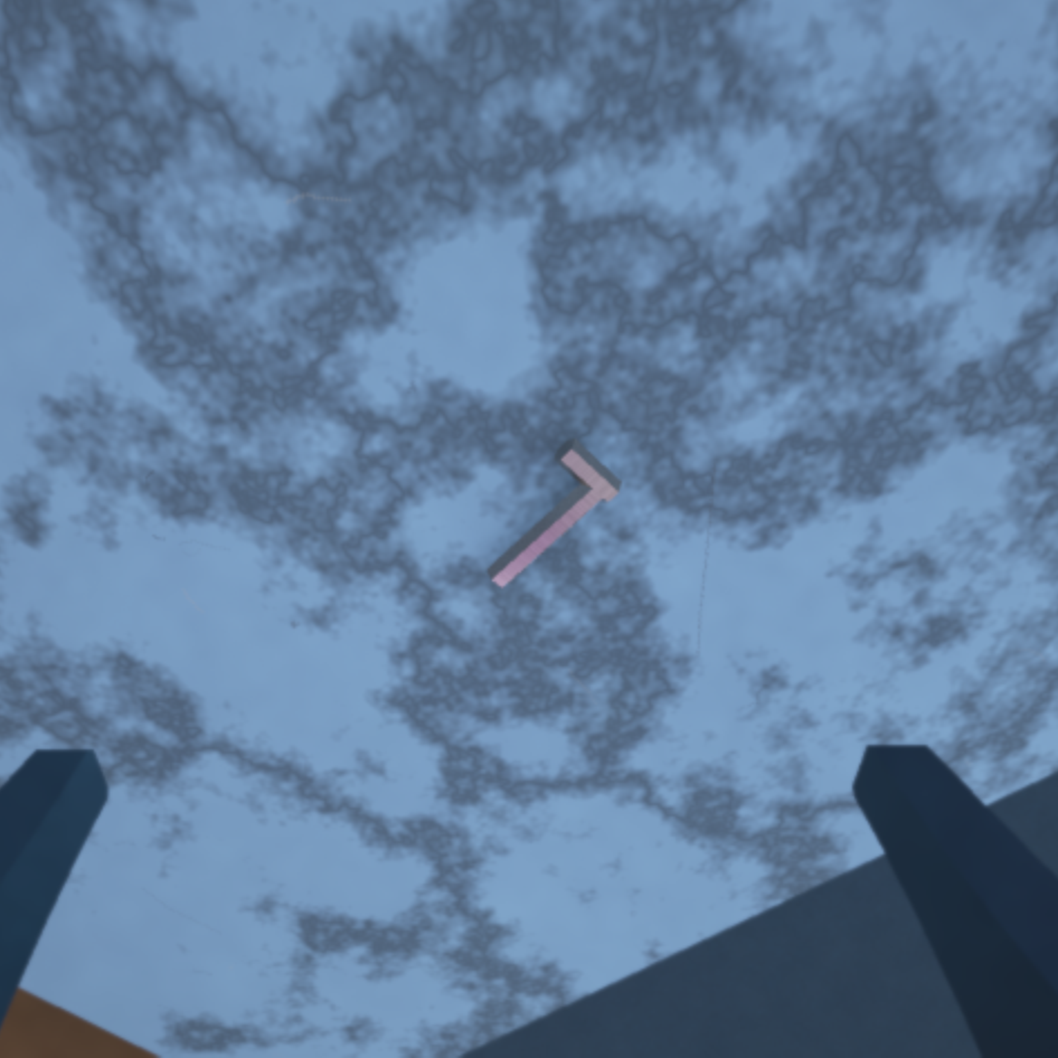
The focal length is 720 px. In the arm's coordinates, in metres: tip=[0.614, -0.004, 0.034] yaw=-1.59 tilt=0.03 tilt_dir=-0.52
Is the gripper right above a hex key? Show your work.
Hex key: at (562, 513)
Where the gripper would land: (467, 442)
Error right in the picture ≈ 0.028 m
Error up in the picture ≈ -0.020 m
Picture right, in the arm's axes = (cos(yaw), sin(yaw)) = (cos(-1.59), sin(-1.59)) = (-0.019, -1.000)
Picture up, in the arm's axes = (-sin(yaw), cos(yaw)) = (1.000, -0.019)
Move = error right × picture right + error up × picture up = 0.028 × (-0.019, -1.000) + (-0.020) × (1.000, -0.019) = (-0.021, -0.028) m
Goal = tip + move = (0.614, -0.004) + (-0.021, -0.028) = (0.593, -0.032) m
Length of the move = √((-0.021)² + (-0.028)²) = 0.035 m
Lined up (within 0.02 m)? 0.035 ≥ 0.02, so no
